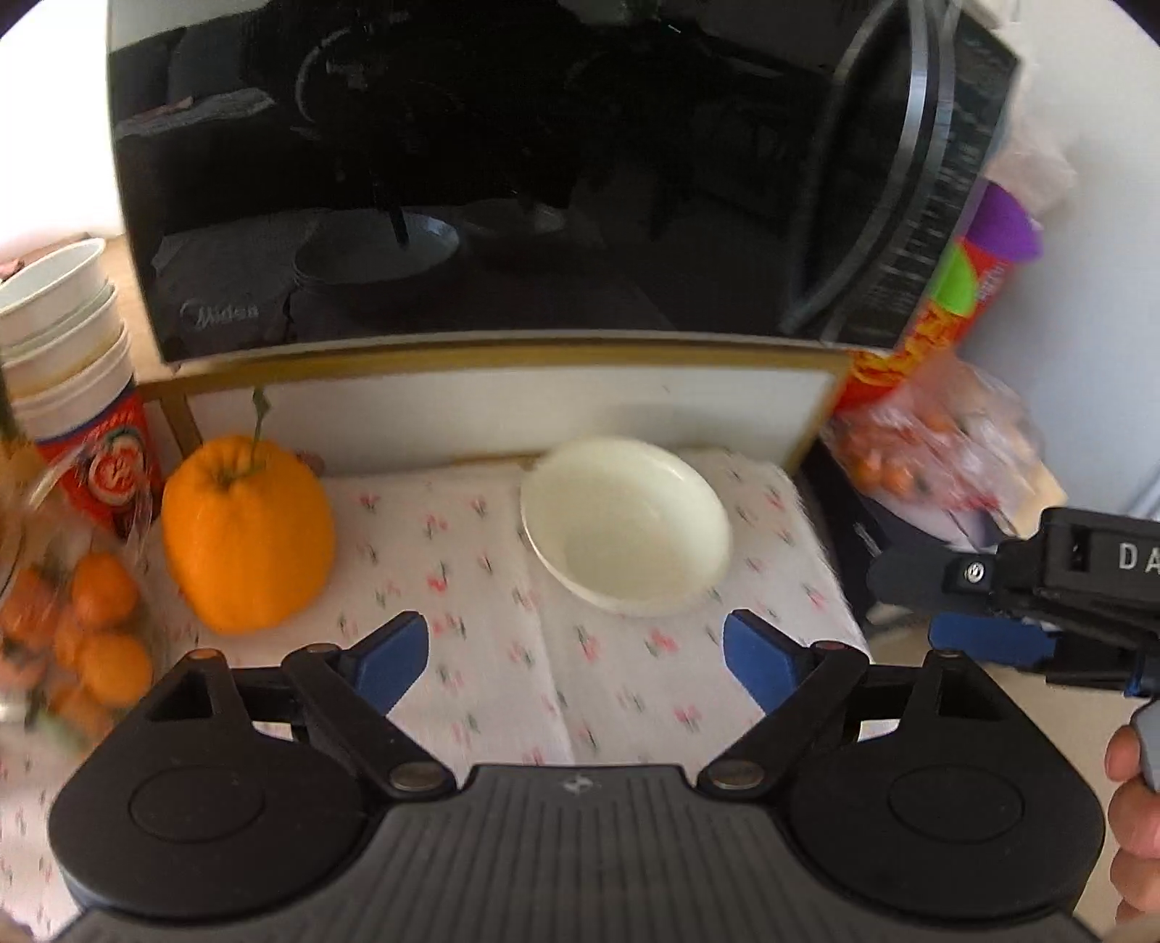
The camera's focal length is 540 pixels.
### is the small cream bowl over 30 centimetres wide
Nope

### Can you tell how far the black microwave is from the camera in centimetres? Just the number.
20.1

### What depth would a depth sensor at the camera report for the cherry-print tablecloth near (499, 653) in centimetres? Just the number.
27.1

